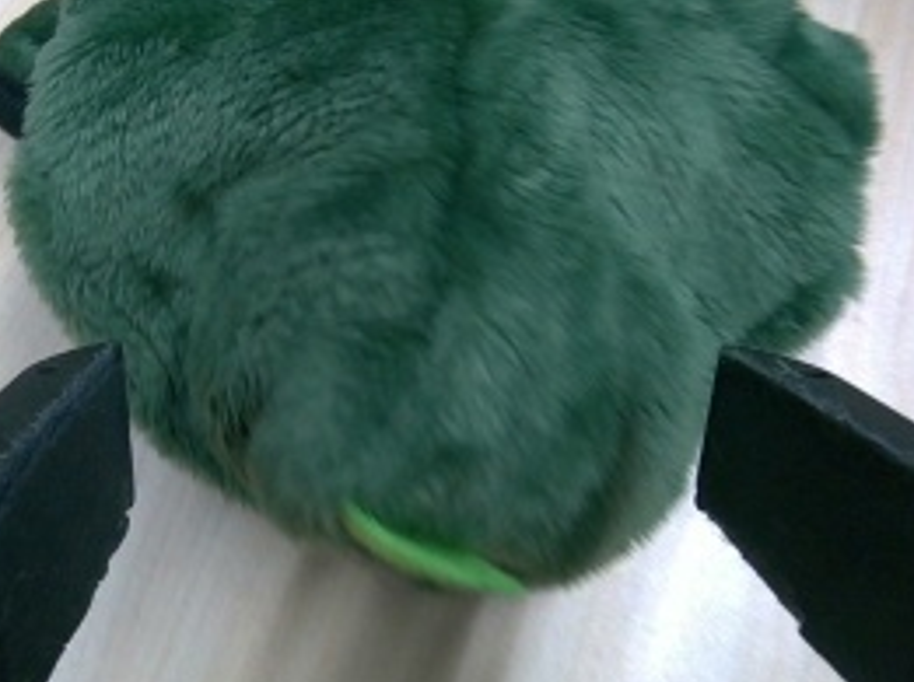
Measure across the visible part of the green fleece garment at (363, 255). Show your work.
Physical size ≈ 14.3 cm
Opposite edges: (26, 255), (856, 255)
Size in pixels = 856 - 26 = 830 px
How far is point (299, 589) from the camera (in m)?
0.15
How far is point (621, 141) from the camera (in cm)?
12.2
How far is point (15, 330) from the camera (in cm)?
17.2
